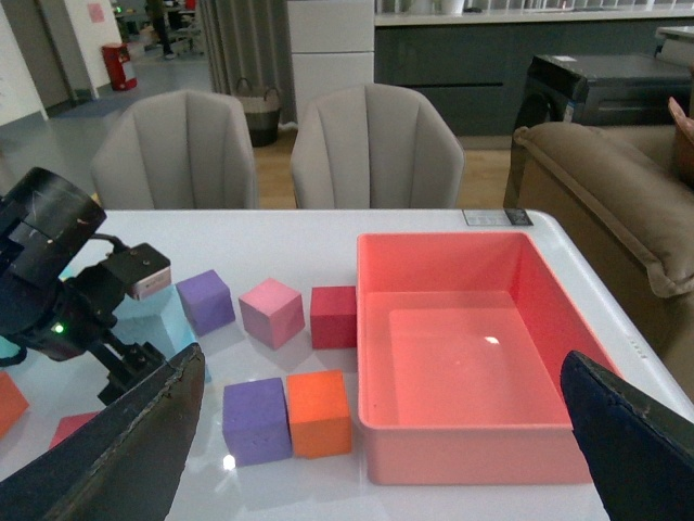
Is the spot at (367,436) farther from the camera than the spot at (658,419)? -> yes
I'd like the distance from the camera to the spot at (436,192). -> about 113.8 centimeters
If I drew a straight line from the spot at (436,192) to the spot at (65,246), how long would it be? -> about 95.1 centimeters
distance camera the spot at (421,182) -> about 115.4 centimeters
